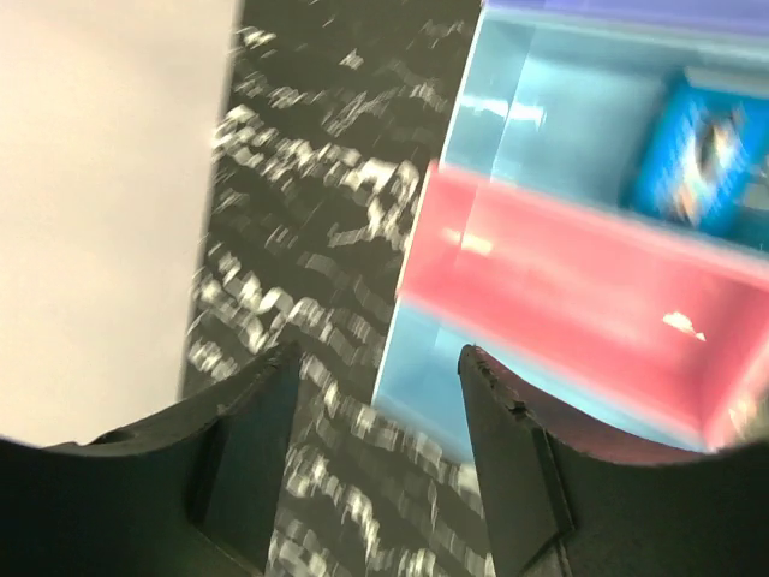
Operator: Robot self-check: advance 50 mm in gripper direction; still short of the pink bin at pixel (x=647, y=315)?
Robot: yes
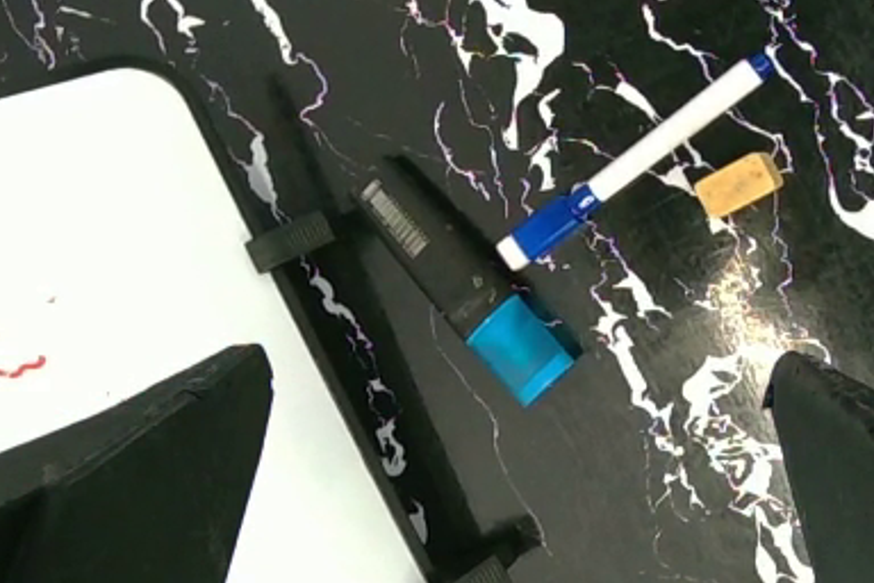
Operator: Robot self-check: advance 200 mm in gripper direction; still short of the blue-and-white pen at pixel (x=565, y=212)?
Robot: no
